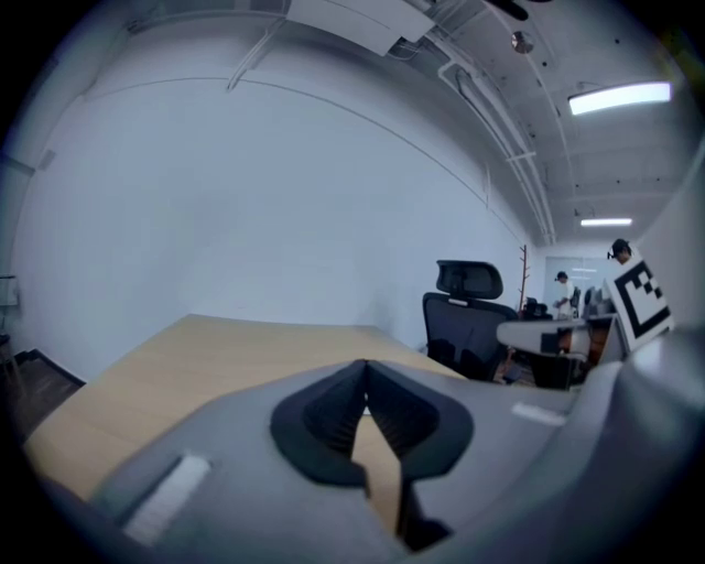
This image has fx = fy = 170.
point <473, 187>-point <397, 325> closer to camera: Point <397, 325>
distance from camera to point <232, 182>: 63.7 centimeters
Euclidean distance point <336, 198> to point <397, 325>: 88.2 centimeters
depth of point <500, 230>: 183.8 centimeters
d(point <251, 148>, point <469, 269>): 124.2 centimeters
